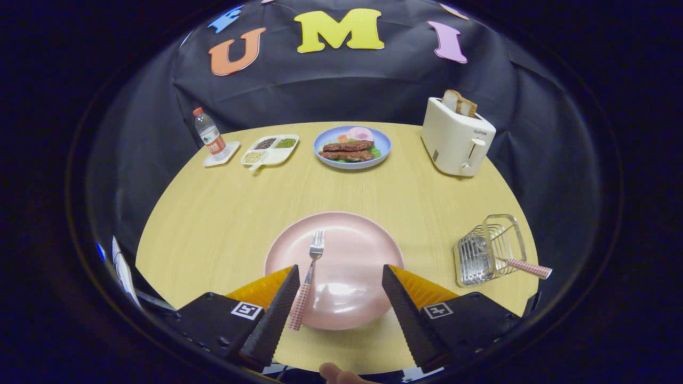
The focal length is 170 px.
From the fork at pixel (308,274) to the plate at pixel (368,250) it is four inches.
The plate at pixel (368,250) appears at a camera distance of ten inches.
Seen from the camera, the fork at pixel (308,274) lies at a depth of nine inches.
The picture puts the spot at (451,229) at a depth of eleven inches.
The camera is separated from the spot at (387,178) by fifteen inches.
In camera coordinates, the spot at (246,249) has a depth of ten inches.
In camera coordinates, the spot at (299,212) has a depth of twelve inches.
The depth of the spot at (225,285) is eight inches.
